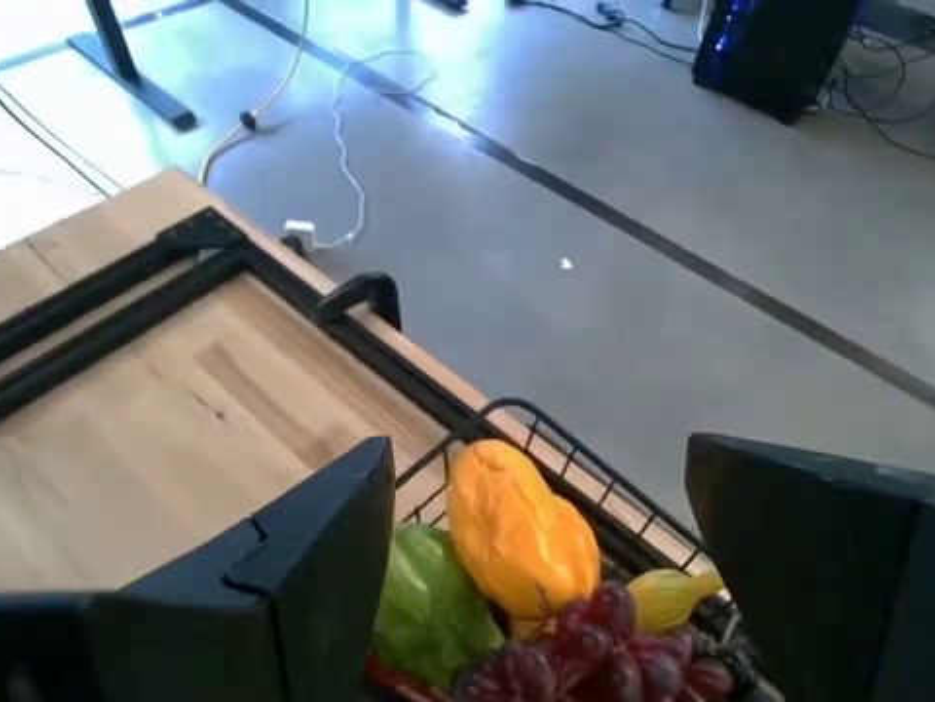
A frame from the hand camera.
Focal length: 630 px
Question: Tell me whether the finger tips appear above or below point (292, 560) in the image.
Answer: Above

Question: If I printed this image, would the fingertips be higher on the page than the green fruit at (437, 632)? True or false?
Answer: True

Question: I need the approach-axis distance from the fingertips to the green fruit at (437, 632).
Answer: Around 14.1 centimeters

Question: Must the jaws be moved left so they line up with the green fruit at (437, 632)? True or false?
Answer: True

